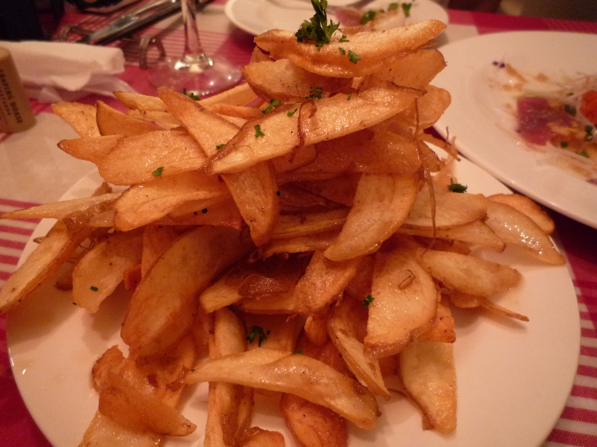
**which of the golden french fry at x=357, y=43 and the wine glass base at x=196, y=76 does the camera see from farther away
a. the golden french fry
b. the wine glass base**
b

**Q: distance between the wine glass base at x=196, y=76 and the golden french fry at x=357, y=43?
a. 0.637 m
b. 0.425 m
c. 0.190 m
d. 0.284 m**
d

